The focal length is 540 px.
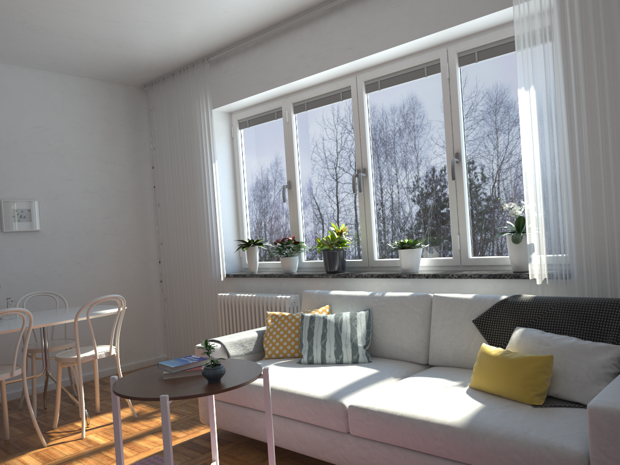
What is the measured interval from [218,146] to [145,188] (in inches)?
44.9

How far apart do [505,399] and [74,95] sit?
466cm

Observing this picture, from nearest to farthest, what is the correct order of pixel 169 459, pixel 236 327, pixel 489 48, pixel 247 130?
pixel 169 459, pixel 489 48, pixel 236 327, pixel 247 130

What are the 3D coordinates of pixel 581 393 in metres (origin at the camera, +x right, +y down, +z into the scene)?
(1.12, 0.62, 2.21)

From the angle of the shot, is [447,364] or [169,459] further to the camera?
[447,364]

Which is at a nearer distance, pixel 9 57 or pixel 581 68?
pixel 581 68

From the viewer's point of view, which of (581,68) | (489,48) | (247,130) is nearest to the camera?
(581,68)

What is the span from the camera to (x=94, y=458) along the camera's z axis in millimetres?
3187

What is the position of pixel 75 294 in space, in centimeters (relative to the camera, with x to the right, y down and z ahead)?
(-220, 49, 504)

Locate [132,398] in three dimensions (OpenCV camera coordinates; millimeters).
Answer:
(-665, 584, 2009)

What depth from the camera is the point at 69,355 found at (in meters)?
3.73

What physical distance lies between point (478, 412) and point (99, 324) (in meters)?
4.05

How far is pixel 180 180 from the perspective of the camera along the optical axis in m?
5.19

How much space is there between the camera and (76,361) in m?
3.63

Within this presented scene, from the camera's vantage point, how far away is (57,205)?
4.96 m

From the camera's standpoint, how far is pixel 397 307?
3237mm

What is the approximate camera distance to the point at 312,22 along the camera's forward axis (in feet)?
13.3

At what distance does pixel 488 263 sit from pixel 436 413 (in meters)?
1.44

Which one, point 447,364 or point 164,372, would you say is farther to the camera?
point 447,364

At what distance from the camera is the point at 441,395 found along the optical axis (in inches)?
96.7

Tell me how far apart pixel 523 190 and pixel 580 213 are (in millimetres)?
561

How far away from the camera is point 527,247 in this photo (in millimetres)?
3112

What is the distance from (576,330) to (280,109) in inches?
120
